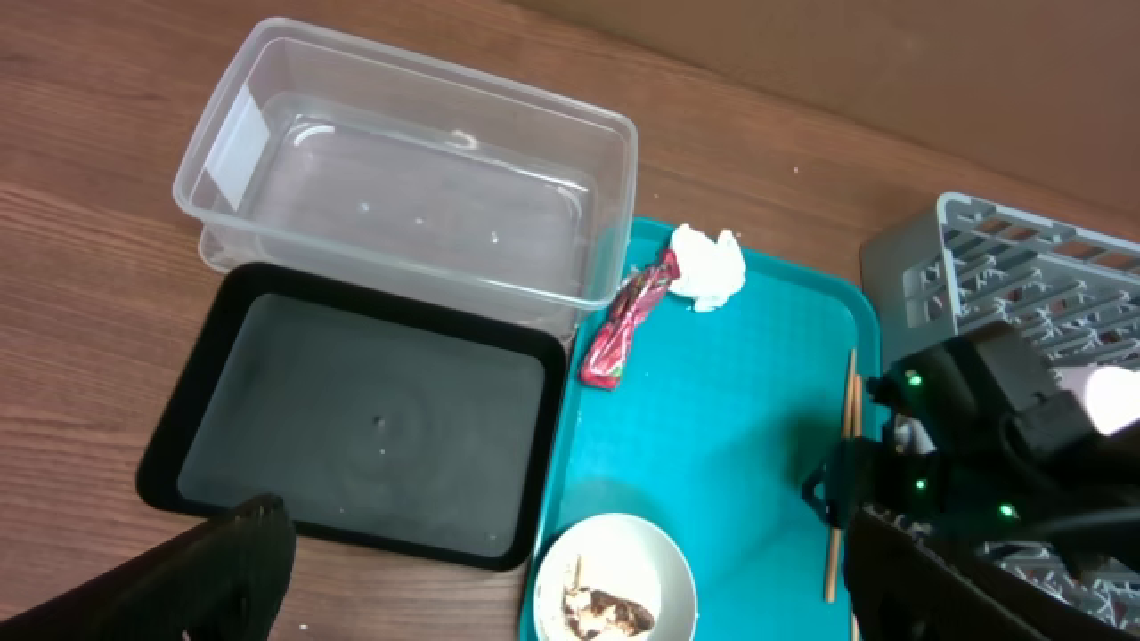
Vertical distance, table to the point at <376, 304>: 2 centimetres
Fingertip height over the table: 38 centimetres
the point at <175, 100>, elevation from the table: 0 centimetres
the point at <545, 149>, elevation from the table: 4 centimetres
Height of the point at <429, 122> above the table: 3 centimetres
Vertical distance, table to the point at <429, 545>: 0 centimetres
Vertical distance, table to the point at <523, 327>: 4 centimetres
